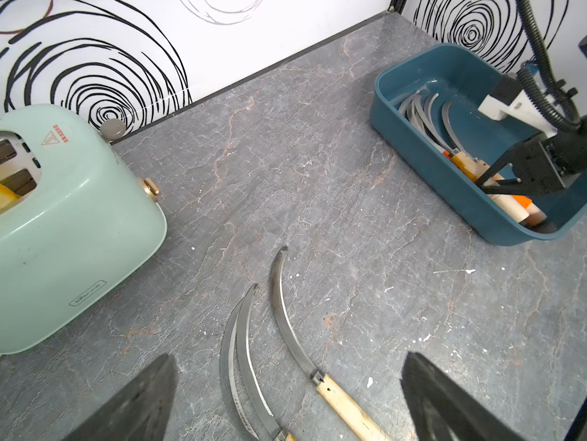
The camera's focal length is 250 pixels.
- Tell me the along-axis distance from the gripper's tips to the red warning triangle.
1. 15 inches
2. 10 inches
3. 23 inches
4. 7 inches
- 4
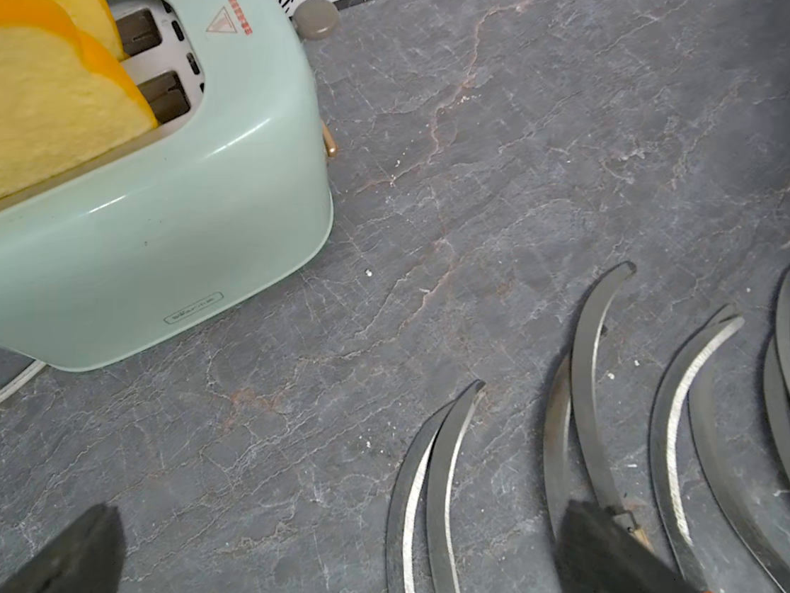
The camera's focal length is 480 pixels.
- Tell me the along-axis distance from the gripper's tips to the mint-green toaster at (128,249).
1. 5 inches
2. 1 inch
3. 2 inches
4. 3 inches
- 1
